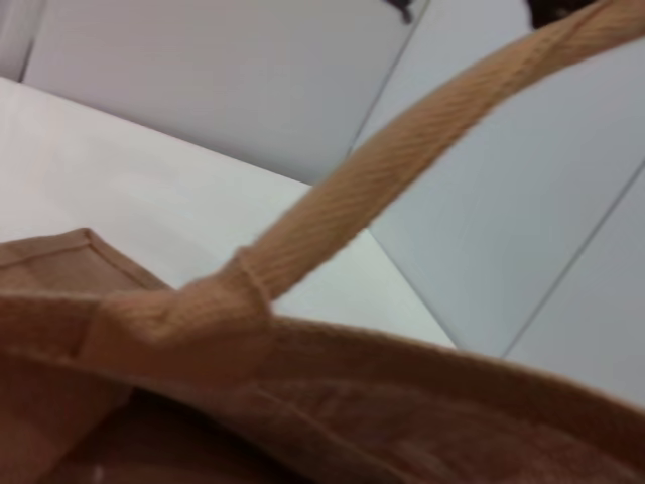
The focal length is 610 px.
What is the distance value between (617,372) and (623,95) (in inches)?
9.51

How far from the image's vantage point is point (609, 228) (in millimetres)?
520

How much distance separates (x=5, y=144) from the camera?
56.7 cm

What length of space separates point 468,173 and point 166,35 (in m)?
0.424

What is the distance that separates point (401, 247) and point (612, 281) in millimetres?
315

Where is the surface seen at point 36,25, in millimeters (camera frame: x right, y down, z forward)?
(-352, -262, 741)

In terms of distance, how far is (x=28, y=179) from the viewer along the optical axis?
1.730ft

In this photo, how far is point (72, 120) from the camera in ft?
2.292

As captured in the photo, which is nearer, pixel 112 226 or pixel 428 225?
pixel 112 226

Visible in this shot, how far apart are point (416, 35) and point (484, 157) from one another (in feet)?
0.903

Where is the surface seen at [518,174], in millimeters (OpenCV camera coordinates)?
(194, -70, 631)

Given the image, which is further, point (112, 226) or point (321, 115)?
point (321, 115)

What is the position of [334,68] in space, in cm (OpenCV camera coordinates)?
(0.7, -25.5, 88.9)

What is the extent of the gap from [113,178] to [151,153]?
119 mm

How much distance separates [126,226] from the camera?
21.10 inches

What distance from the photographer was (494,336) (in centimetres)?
60.2

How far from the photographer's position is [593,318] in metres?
0.511

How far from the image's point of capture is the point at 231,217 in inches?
26.21

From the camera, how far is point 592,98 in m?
0.573

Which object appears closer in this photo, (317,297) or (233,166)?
(317,297)

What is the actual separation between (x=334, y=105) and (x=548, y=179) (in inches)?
16.28
